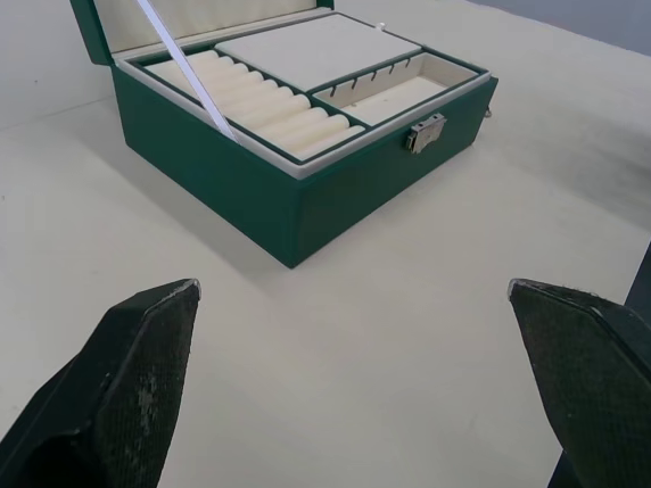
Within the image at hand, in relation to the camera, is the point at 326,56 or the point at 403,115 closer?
the point at 403,115

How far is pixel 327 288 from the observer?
0.247 meters

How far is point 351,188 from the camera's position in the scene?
0.249 metres

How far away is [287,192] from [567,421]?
0.535ft

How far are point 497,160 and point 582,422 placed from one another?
12.98 inches

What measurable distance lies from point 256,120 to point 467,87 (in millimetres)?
157

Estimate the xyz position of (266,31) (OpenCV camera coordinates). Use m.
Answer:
(-0.047, -0.171, 0.358)

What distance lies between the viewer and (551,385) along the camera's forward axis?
83mm

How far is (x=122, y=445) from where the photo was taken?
0.197 feet

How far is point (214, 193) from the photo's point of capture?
265 millimetres

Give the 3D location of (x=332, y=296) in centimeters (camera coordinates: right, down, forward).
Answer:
(0.4, 2.8, 24.3)

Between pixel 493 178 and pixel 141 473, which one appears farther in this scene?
pixel 493 178

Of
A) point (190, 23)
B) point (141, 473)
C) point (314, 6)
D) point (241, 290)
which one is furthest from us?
point (314, 6)

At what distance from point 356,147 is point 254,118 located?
6.4cm

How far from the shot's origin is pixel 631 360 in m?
0.064

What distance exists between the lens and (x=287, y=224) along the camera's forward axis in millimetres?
230

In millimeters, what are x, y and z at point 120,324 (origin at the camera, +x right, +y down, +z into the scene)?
(-32, 13, 68)

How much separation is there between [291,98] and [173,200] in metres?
0.098

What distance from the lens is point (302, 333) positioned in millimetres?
223

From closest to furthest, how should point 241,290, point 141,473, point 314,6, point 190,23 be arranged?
point 141,473 < point 241,290 < point 190,23 < point 314,6

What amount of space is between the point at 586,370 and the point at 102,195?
0.278m

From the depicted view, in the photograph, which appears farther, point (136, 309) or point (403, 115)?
point (403, 115)

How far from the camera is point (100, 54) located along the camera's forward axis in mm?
275
